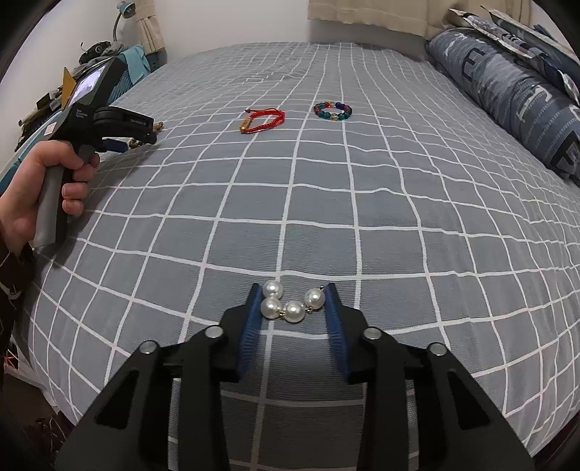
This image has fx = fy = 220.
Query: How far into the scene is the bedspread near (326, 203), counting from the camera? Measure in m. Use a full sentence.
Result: The bedspread near (326, 203) appears at a camera distance of 0.163 m.
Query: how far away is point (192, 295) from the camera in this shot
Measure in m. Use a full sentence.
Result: The scene depth at point (192, 295) is 0.122 m.
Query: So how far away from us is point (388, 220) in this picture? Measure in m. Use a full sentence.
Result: From the lens, point (388, 220) is about 0.154 m away.
